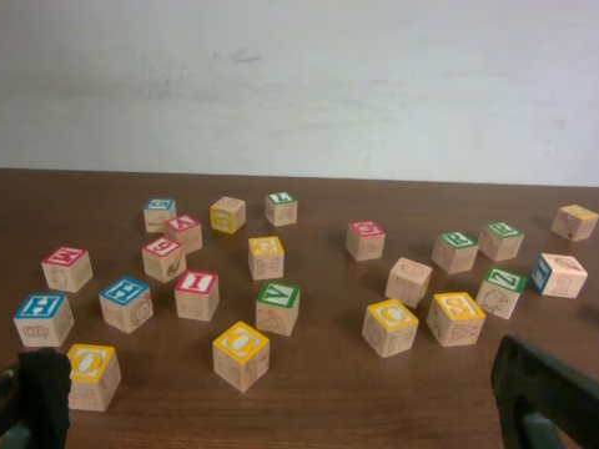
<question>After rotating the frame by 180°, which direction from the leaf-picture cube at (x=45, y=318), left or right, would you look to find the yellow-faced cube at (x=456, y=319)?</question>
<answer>left</answer>
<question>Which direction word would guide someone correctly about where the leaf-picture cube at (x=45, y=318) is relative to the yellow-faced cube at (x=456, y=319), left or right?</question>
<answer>left</answer>
